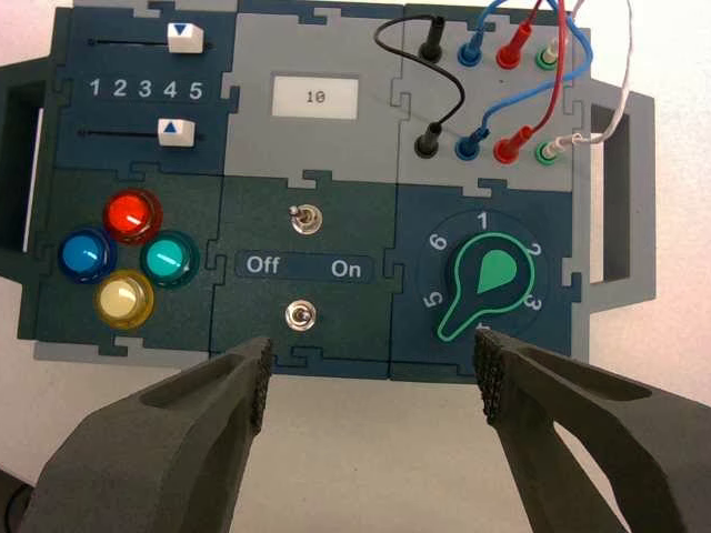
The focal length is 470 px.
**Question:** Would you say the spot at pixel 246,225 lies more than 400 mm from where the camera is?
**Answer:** No.

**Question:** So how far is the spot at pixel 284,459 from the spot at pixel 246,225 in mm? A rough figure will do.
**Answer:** 165

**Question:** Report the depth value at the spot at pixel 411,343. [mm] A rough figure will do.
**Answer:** 255

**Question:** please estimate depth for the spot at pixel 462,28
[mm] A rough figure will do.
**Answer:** 270

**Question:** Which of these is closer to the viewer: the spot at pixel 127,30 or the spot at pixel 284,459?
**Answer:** spot at pixel 127,30

